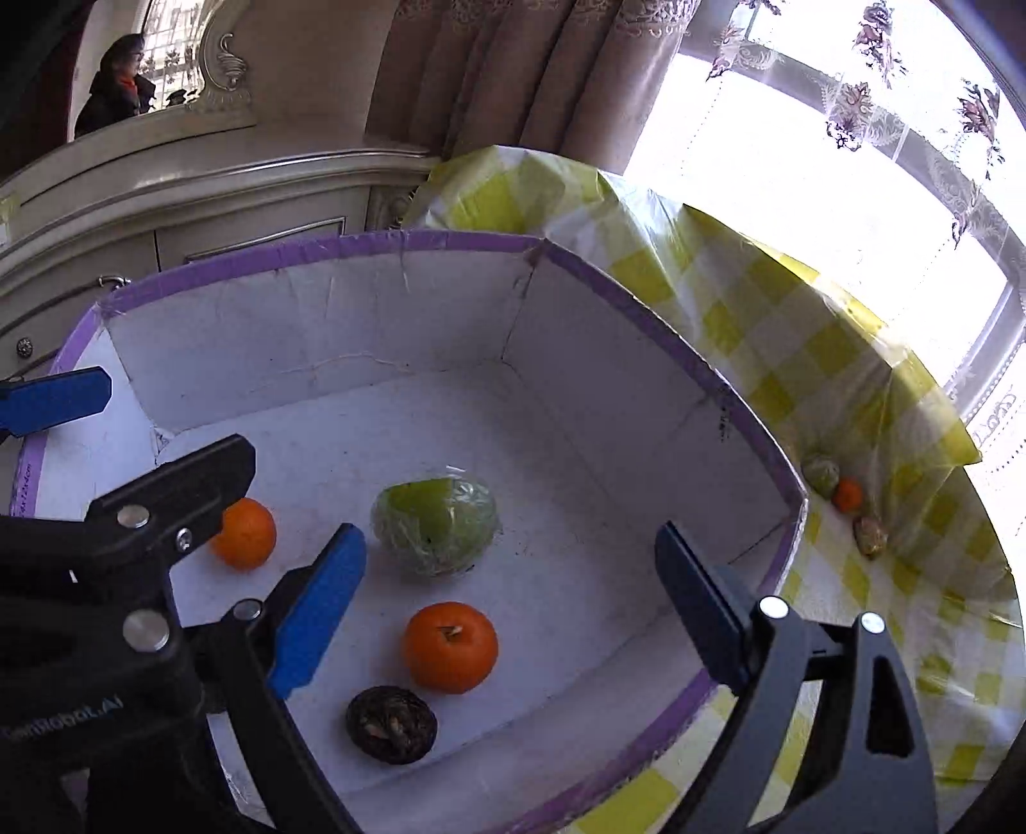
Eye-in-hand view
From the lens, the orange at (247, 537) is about 15.5 cm away.
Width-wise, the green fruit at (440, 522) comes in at 5.9 cm.
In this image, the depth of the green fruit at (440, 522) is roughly 16.8 cm.
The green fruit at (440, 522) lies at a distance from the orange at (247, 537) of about 9.8 cm.
